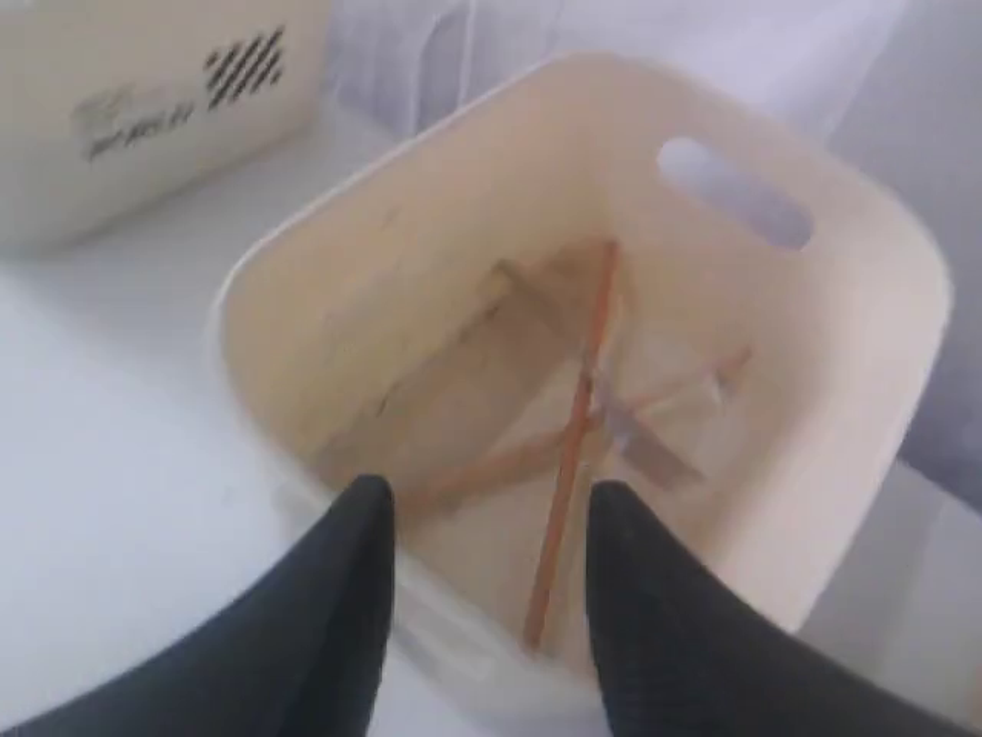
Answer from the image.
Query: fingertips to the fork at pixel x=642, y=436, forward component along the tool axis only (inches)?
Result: 9.4 in
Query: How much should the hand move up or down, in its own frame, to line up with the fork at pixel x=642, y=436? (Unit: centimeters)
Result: down: 11.1 cm
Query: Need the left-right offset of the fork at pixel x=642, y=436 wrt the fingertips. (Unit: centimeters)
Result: right: 8.1 cm
